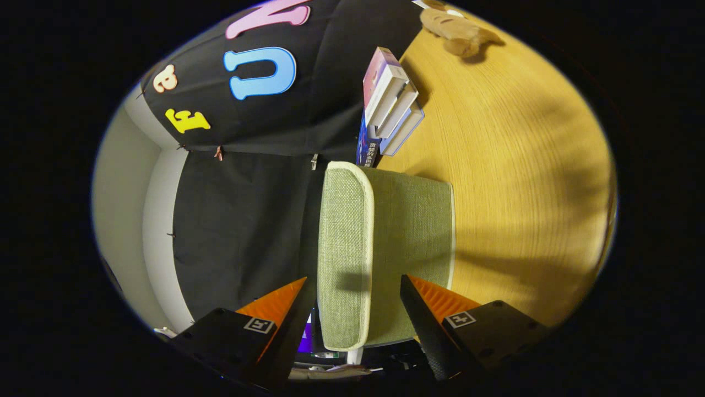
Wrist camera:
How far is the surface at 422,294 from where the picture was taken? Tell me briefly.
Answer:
The surface at 422,294 lies at roughly 10.6cm from the camera.
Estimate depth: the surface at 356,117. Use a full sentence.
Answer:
From the viewpoint of this photo, the surface at 356,117 is 78.2cm away.
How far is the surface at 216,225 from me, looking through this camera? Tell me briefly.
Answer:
The surface at 216,225 is at a depth of 91.8cm.
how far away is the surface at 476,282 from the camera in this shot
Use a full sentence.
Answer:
The distance from the camera to the surface at 476,282 is 17.4cm.
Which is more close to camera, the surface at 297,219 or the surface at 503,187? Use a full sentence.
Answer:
In the comparison between the surface at 297,219 and the surface at 503,187, the closer to the camera is the surface at 503,187.
